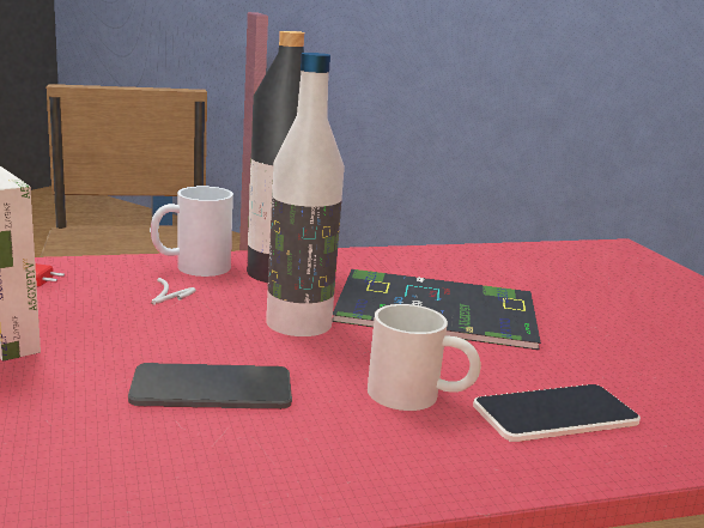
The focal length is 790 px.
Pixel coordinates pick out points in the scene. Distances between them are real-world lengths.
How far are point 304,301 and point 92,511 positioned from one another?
0.354 meters

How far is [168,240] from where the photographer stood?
2.117 meters

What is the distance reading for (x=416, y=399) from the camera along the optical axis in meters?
0.736

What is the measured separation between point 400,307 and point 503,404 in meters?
0.133

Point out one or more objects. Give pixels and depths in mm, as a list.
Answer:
- book (450, 298): 989 mm
- phone (211, 386): 732 mm

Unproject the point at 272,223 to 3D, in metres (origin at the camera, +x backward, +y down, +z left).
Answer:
(-0.850, -0.044, 0.087)

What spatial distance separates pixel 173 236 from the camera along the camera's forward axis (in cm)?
214.9

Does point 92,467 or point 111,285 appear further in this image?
point 111,285

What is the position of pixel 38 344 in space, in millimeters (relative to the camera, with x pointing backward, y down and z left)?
(-776, 81, 317)

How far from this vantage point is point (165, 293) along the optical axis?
942 mm

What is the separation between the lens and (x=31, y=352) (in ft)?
2.537

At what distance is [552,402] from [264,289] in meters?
0.393

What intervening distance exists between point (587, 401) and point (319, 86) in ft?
1.338

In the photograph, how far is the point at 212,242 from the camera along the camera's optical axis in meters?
1.003

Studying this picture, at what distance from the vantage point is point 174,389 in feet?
2.361

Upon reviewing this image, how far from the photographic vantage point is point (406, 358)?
2.365 feet
